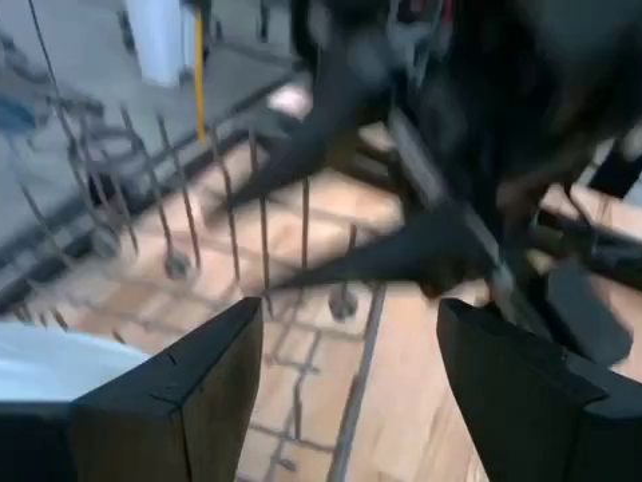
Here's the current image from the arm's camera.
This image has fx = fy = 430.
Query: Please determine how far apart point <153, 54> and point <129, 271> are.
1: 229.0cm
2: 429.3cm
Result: 1
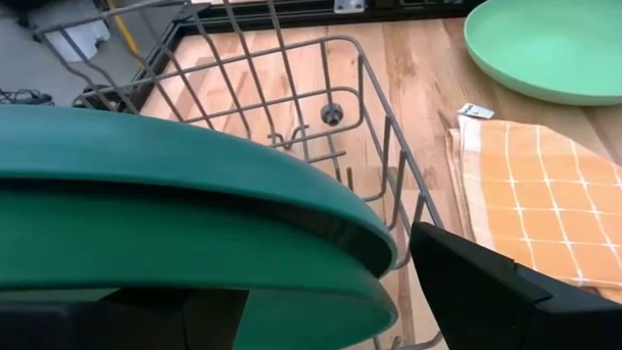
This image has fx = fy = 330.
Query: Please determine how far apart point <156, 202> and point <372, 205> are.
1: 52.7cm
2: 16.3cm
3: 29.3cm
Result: 3
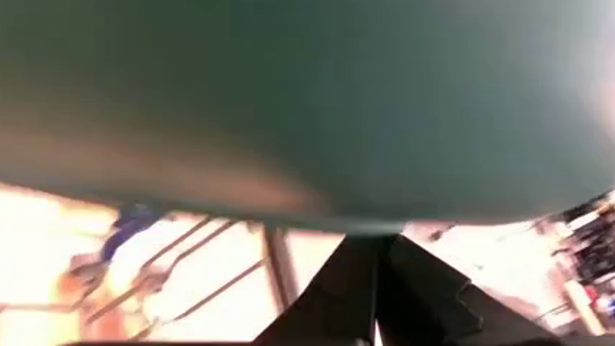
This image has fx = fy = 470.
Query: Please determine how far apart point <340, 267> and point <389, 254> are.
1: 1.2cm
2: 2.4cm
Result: 1
